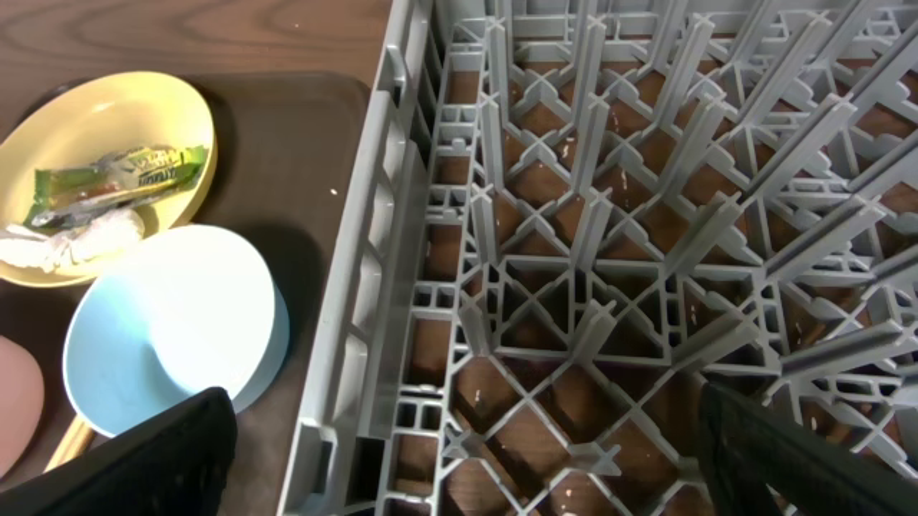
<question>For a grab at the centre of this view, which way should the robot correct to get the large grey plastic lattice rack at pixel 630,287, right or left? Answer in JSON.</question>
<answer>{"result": "right"}</answer>
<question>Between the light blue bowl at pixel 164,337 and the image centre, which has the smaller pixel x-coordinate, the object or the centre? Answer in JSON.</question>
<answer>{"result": "the object"}</answer>
